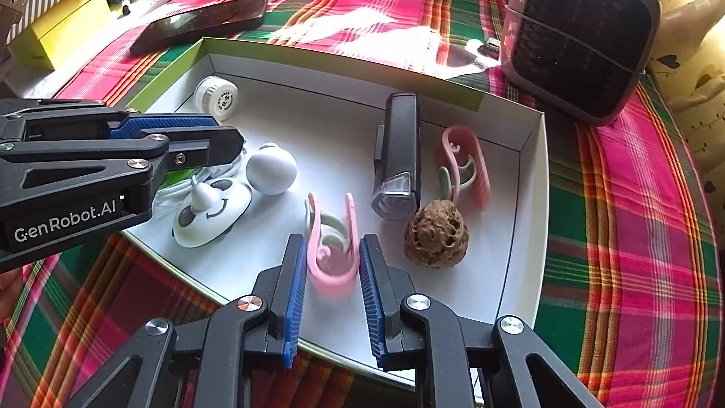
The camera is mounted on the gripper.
Hey, how would you shift the white ball at pixel <271, 170> so it ends up where the pink clip at pixel <458, 150> is? Use the camera's left/right, up/down and forward/back. Report lengths in cm. Positive means right and up and forward. Return JSON.
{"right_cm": 9.6, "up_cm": 1.1, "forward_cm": 0.4}

With the white ball at pixel <271, 170> as reference, answer right or left: where is the brown walnut-like ball at pixel <436, 236> in the image? Return JSON.
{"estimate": "right"}

Estimate the width of the white ball at pixel <271, 170>: is it above 4 cm? Return JSON.
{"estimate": false}

To head to the brown walnut-like ball at pixel <436, 236>, should the pink clip move down or up in the image? Return JSON.
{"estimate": "down"}

